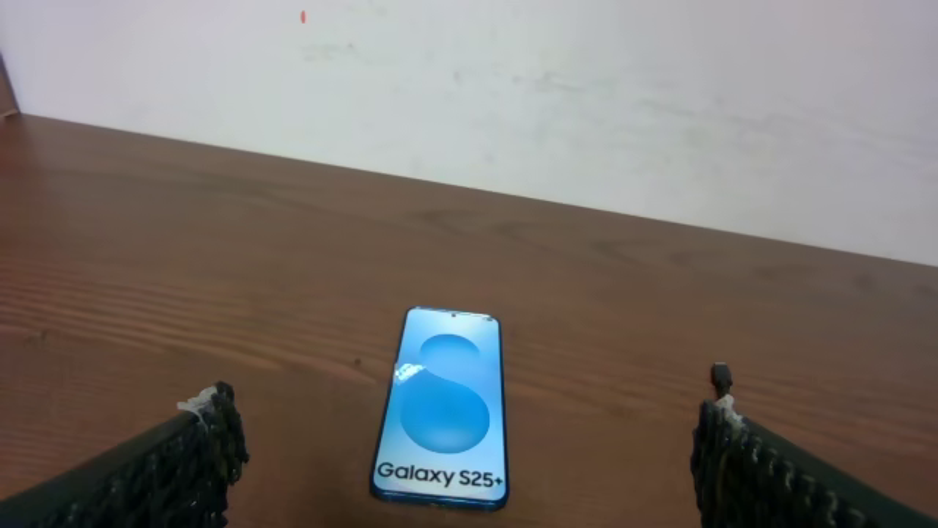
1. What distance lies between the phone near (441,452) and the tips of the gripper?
189 mm.
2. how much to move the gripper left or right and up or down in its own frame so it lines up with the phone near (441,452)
Left 17 mm, down 142 mm.
